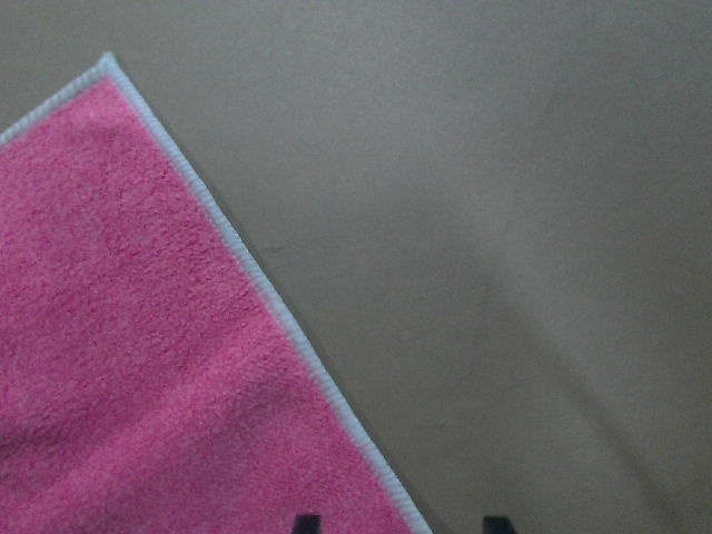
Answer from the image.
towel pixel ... (135, 335)
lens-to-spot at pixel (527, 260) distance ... 0.19m
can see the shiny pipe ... no
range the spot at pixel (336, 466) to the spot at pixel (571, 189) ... 0.14m
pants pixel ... not in view
